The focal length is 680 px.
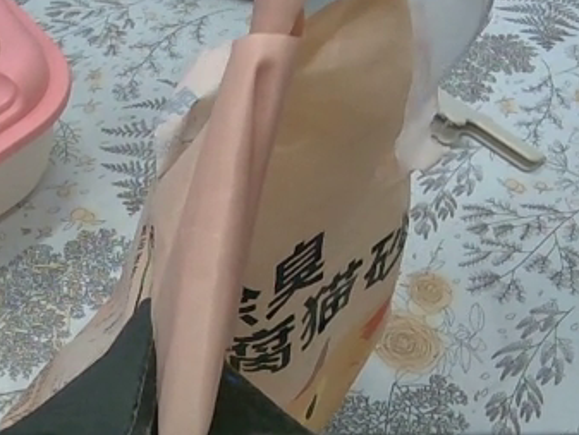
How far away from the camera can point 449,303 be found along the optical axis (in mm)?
431

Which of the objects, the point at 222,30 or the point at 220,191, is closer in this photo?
the point at 220,191

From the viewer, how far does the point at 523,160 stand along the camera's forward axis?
1.698 ft

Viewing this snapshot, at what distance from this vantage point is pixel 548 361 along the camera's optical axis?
0.411 meters

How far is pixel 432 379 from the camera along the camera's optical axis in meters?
0.394

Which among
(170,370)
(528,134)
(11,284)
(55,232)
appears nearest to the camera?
(170,370)

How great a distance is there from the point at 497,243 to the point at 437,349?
9.8cm

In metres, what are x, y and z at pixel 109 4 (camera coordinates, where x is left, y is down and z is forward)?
(0.166, -0.196, 0.607)

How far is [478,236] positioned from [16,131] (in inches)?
11.92

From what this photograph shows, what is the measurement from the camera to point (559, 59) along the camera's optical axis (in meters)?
0.612

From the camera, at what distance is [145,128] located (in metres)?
0.503

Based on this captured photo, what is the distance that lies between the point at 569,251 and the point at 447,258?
0.266 ft

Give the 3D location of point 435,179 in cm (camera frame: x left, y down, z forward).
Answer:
(-10.1, -2.6, 50.0)

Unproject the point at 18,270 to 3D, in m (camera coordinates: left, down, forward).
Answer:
(0.171, 0.034, 0.406)

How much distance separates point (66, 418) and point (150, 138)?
432mm

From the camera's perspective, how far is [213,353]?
8.8cm

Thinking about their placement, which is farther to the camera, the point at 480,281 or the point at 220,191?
the point at 480,281

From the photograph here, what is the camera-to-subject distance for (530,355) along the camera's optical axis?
16.28 inches

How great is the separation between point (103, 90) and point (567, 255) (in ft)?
1.162

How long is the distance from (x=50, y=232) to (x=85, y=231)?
0.90 inches

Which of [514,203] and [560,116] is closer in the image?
[514,203]

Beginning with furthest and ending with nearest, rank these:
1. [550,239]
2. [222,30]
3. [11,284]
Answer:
1. [222,30]
2. [550,239]
3. [11,284]

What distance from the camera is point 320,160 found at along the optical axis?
140mm
